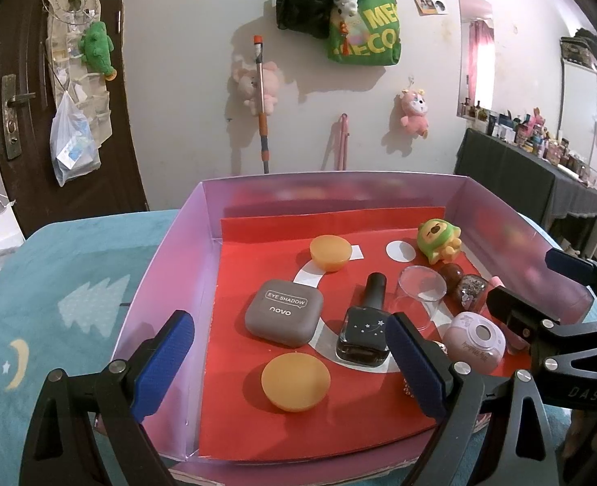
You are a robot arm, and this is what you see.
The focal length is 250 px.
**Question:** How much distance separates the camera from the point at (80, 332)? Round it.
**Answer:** About 15 cm.

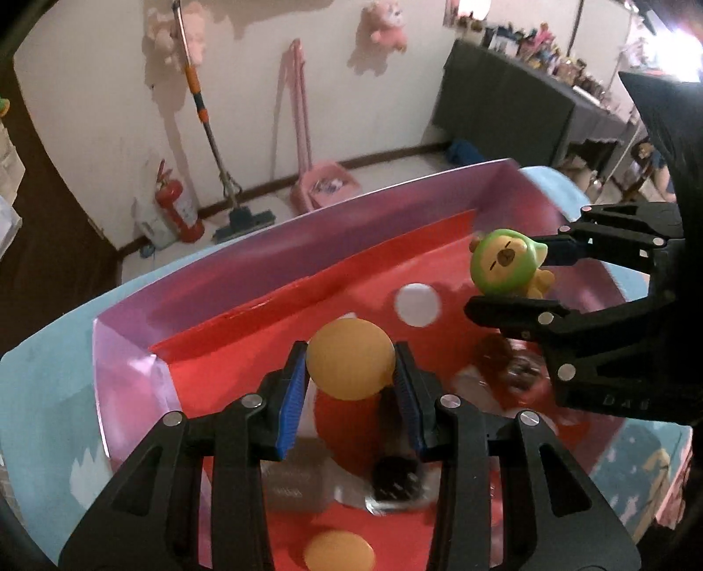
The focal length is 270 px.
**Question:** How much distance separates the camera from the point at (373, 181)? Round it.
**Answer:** About 129 cm.

